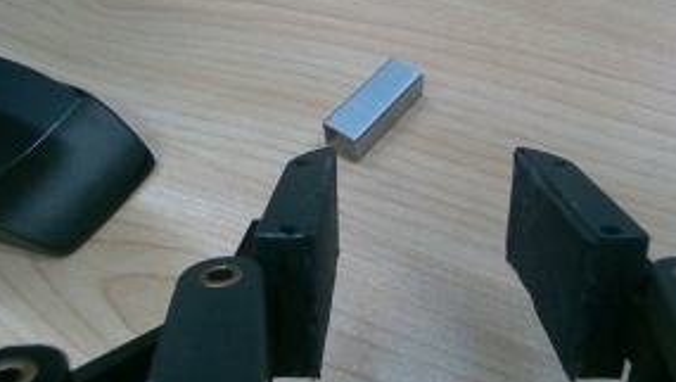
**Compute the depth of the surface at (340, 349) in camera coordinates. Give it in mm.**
122 mm

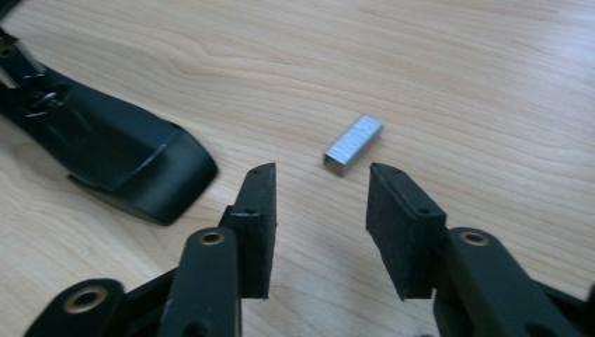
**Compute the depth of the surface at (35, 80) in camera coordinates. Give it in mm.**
164 mm

